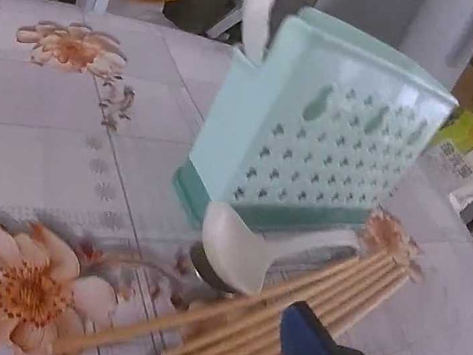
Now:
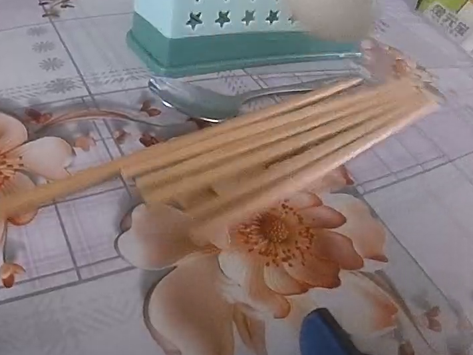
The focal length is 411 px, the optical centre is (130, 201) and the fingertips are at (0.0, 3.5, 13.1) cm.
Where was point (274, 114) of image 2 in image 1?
[281, 294]
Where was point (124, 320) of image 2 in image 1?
out of view
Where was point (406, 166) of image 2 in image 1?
[370, 350]
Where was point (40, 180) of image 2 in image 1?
[87, 323]
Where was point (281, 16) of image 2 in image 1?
[309, 195]
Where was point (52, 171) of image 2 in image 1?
[97, 314]
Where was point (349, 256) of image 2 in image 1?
out of view
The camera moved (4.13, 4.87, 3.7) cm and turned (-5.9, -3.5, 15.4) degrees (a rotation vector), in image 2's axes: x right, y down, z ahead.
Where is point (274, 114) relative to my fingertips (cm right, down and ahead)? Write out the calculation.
Same point in image 1: (281, 294)
Lens distortion: too large to triangulate
Depth by eye ≈ 20.1 cm
Right of the camera ≈ 7.5 cm
Down from the camera ≈ -4.5 cm
From the fingertips = (right, down, depth) − fingertips = (7.5, -4.5, 20.1) − (0.0, 3.5, 13.1) = (7.5, -8.0, 7.0) cm
Is that point where the fingertips would close? no
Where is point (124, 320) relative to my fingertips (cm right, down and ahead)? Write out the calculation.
Same point in image 1: out of view, so can't triangulate
Depth by eye ≈ 12.5 cm
Right of the camera = (x − centre x) × depth ÷ focal length = (124 − 130) × 12.5 ÷ 411 = -0.2 cm
Down from the camera = (y − centre y) × depth ÷ focal length = (320 − 201) × 12.5 ÷ 411 = 3.6 cm
From the fingertips = (right, down, depth) − fingertips = (-0.2, 3.6, 12.5) − (0.0, 3.5, 13.1) = (-0.2, 0.1, -0.6) cm
Is that point where the fingertips would close? yes
